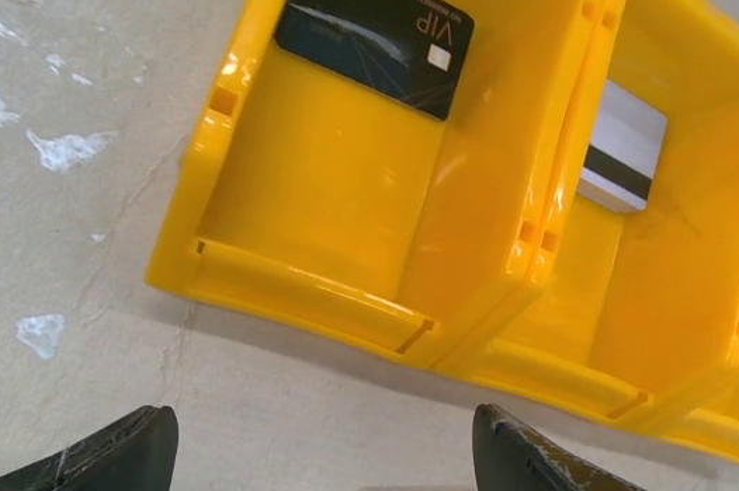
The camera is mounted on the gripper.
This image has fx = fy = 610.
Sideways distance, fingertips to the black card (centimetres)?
right 1.4

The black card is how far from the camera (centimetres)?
26.4

